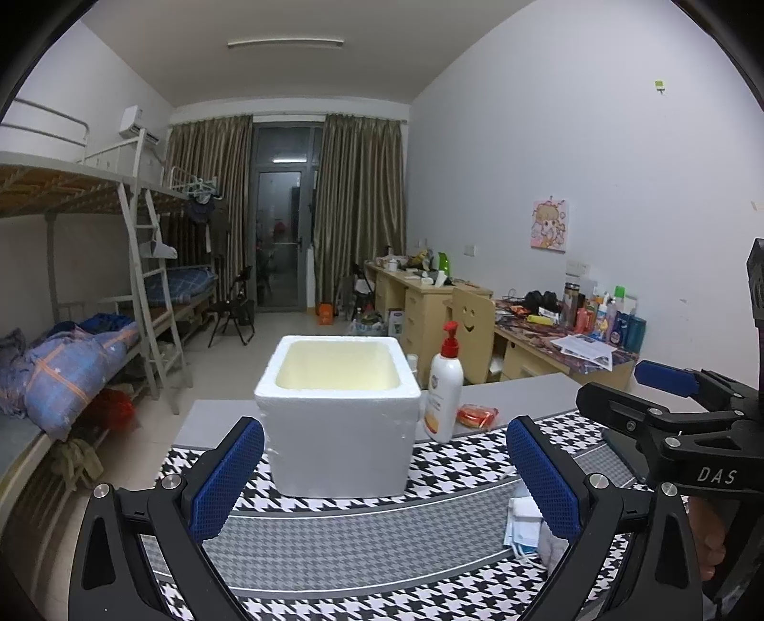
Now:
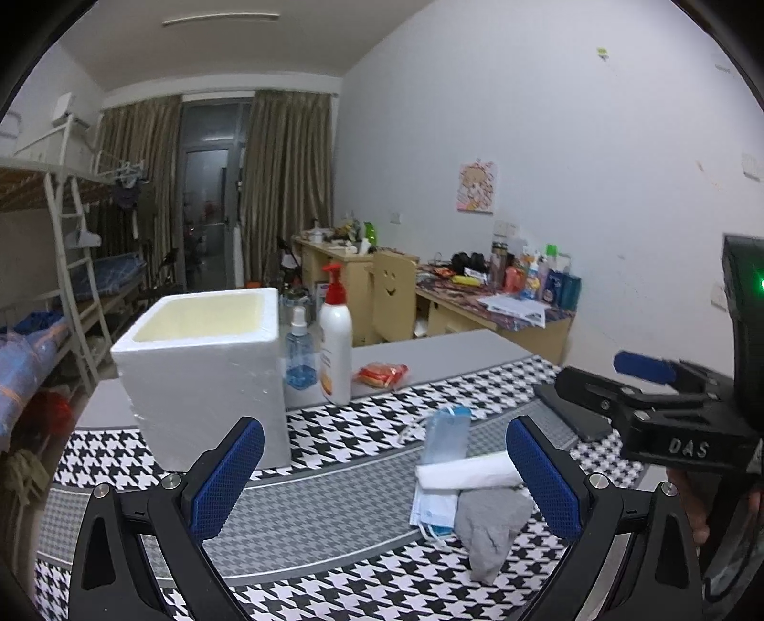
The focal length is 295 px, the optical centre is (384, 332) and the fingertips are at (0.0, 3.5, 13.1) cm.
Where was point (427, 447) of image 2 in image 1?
[517, 482]
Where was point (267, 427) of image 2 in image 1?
[394, 464]
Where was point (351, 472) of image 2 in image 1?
[455, 502]
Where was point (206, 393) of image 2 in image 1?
[347, 436]
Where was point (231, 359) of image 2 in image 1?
[381, 411]
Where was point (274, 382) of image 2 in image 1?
[411, 430]
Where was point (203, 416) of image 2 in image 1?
[338, 454]
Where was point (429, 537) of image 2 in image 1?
[518, 555]
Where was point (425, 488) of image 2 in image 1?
[517, 516]
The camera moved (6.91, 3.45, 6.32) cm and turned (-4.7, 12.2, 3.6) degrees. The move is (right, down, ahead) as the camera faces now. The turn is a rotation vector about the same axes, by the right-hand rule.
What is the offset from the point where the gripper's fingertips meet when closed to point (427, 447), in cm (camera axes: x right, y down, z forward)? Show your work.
Same point in image 1: (517, 482)
Lens distortion: too large to triangulate
Estimated depth ≈ 28.3 cm
Right of the camera ≈ 4.4 cm
Down from the camera ≈ 11.7 cm
From the fingertips = (right, down, depth) − fingertips = (4.4, 11.7, 28.3) − (0.0, 3.5, 13.1) = (4.4, 8.2, 15.2) cm
Between the fingers? no
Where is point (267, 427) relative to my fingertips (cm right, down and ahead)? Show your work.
Same point in image 1: (394, 464)
Lens distortion: too large to triangulate
Estimated depth ≈ 26.7 cm
Right of the camera ≈ -11.7 cm
Down from the camera ≈ 9.4 cm
From the fingertips = (right, down, depth) − fingertips = (-11.7, 9.4, 26.7) − (0.0, 3.5, 13.1) = (-11.7, 5.9, 13.6) cm
Between the fingers? no
